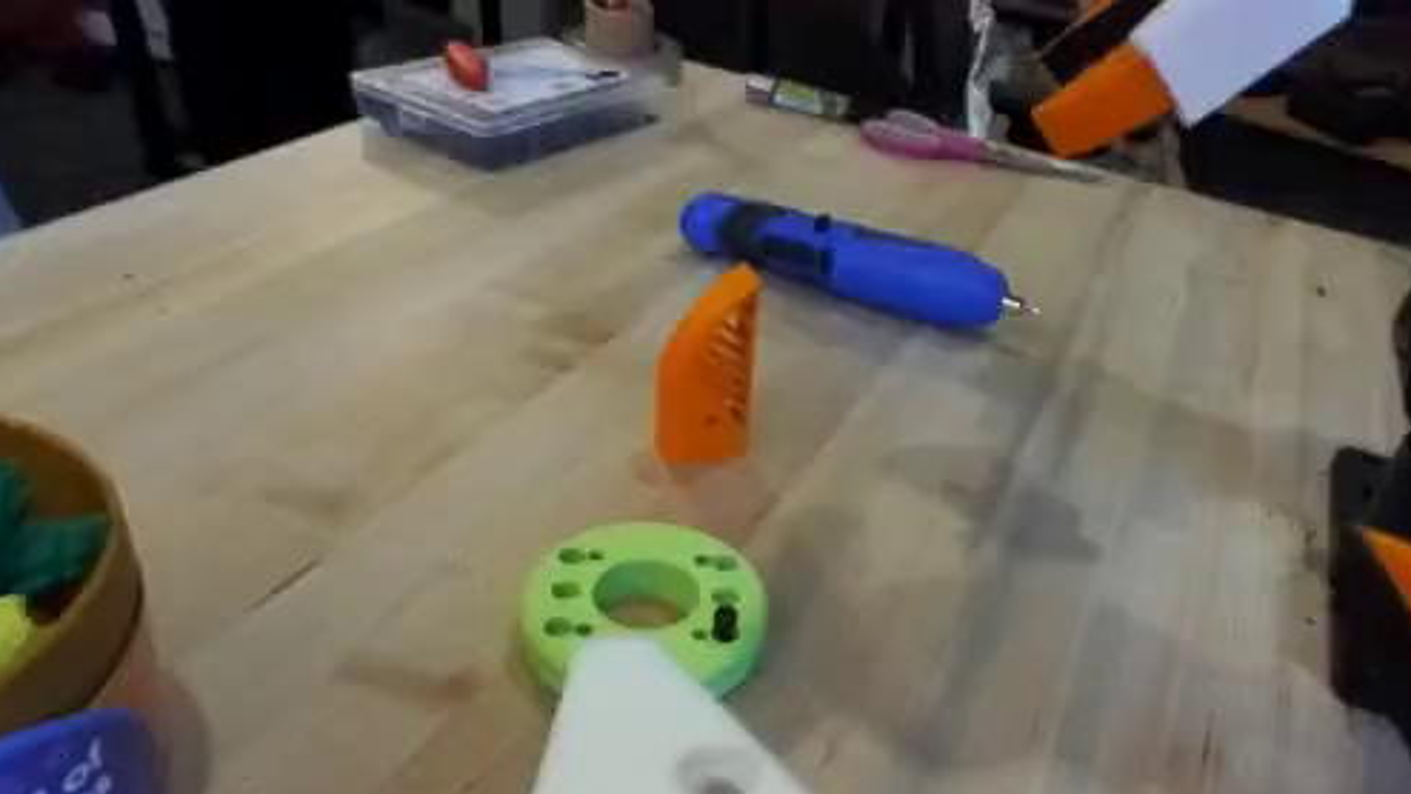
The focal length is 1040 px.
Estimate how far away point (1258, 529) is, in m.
0.506
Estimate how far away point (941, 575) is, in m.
0.444
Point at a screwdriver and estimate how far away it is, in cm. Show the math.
Position in the image: (921, 281)
Endpoints: (680, 219), (1034, 309)
Apparent span = √((1034 - 680)² + (309 - 219)²) = 365 px
Real span ≈ 22.6 cm
Distance = focal length · real span / apparent span = 1040 · 22.6 / 365 = 64.4 cm
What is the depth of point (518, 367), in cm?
52.7
